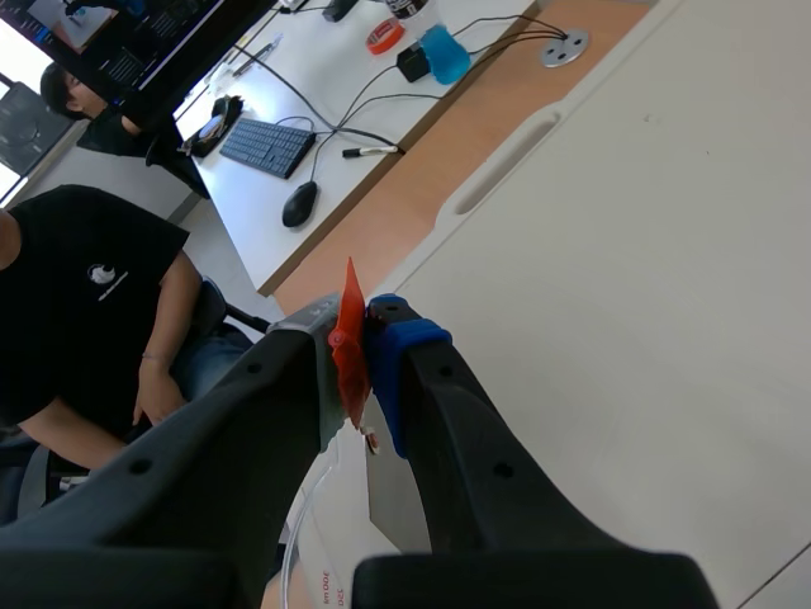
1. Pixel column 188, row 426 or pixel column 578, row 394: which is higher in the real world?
pixel column 188, row 426
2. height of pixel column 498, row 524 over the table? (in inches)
7.6
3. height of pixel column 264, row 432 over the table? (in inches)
7.6
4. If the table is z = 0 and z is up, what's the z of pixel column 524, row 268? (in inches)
0.0
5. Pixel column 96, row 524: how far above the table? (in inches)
8.6
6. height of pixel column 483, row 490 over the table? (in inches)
7.5
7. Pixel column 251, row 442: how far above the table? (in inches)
7.7
